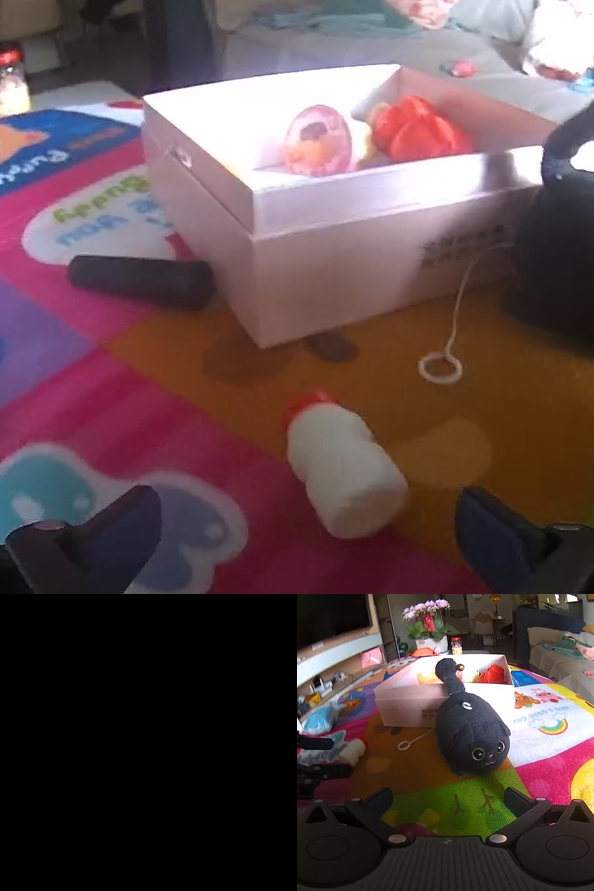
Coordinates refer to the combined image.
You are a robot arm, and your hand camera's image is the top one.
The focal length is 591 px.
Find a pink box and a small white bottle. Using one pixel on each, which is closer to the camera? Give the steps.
Pink box: at (349, 226), depth ≈ 21.6 cm
Small white bottle: at (343, 475), depth ≈ 15.4 cm
Comparison: 15.4 < 21.6
Closer to the camera: small white bottle
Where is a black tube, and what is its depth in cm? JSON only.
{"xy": [141, 279], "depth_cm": 26.0}
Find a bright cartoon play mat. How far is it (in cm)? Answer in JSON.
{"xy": [162, 400], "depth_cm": 21.3}
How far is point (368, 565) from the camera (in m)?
0.157
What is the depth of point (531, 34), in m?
1.061
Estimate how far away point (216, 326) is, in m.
0.249
